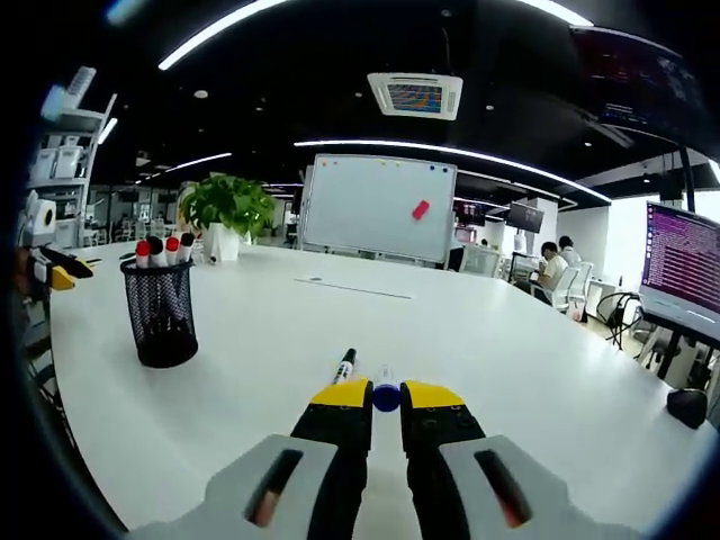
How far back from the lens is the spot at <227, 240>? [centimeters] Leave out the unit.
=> 68.4
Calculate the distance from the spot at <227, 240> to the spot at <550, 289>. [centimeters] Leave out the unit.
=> 301.5
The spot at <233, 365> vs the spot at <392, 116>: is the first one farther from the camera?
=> no
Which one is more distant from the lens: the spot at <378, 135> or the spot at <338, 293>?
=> spot at <378, 135>
